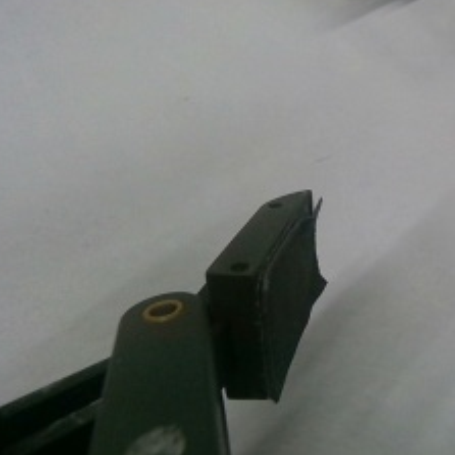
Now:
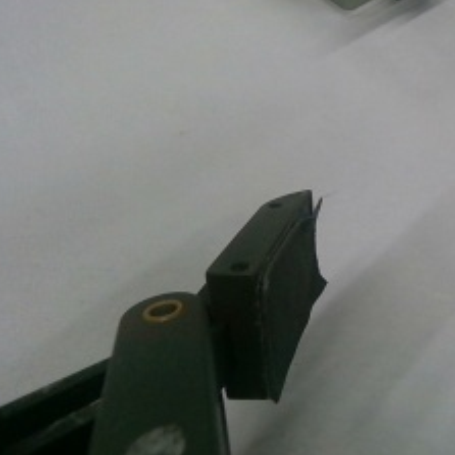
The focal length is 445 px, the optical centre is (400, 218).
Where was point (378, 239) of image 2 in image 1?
[370, 205]
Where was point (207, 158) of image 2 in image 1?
[210, 126]
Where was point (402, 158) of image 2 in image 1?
[396, 131]
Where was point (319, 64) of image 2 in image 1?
[318, 42]
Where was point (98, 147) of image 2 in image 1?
[108, 114]
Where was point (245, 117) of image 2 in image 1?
[247, 90]
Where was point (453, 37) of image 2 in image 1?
[450, 20]
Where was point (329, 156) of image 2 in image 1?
[326, 127]
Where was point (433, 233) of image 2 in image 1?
[423, 201]
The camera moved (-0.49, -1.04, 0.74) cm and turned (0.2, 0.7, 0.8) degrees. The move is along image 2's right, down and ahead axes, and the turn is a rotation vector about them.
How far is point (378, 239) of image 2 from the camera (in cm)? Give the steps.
Same point in image 1: (370, 205)
Lens distortion: small
Corrected for the turn = (370, 205) rotated by (-0.2, -0.7, -0.8) degrees = (364, 207)
Disparity in y = 207 - 239 = -32 px
Pixels from centre = 207 - 218 = -11 px
Depth = (focal length * move down - pixels from centre * move ahead) / disparity = (445 * (-1.04) - (-11) * 0.74) / (-32) = (-462.8 - (-8.14)) / (-32) = -454.66 / (-32) = 14.2 cm
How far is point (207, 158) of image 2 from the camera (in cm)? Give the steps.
Same point in image 1: (210, 126)
Lens distortion: small
Corrected for the turn = (210, 126) rotated by (-0.2, -0.7, -0.8) degrees = (202, 130)
Disparity in y = 130 - 158 = -28 px
Pixels from centre = 130 - 218 = -88 px
Depth = (focal length * move down - pixels from centre * move ahead) / disparity = (445 * (-1.04) - (-88) * 0.74) / (-28) = (-462.8 - (-65.12)) / (-28) = -397.68 / (-28) = 14.2 cm
